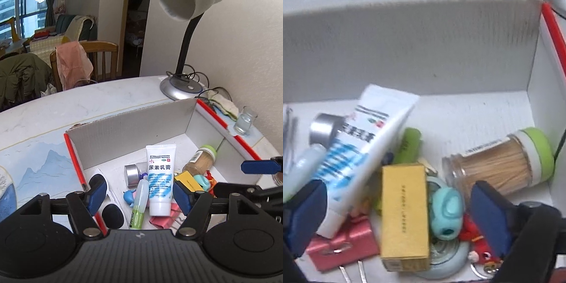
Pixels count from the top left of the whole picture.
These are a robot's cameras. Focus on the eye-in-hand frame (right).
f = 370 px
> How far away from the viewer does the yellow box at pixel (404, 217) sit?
23.9 cm or so.
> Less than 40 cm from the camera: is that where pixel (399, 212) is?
Yes
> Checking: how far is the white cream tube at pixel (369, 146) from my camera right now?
Somewhere near 25.5 cm.
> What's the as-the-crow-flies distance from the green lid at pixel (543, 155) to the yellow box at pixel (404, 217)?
The distance is about 11.4 cm.
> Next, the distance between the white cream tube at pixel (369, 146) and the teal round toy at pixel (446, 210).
Somewhere around 7.0 cm.
